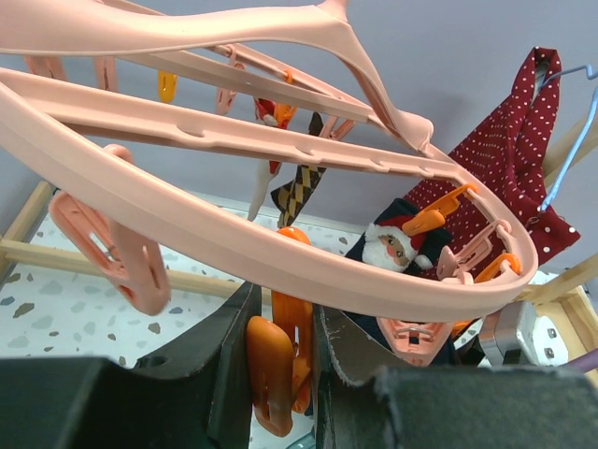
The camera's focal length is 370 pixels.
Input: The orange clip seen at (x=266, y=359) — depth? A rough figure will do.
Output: About 4 inches.
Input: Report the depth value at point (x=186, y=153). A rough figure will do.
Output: Roughly 25 inches.
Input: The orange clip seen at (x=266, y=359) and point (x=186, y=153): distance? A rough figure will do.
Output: The distance is about 23 inches.
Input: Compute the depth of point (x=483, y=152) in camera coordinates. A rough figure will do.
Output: Point (x=483, y=152) sits about 15 inches away.
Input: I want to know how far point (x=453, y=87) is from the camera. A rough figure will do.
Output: The depth is 20 inches.
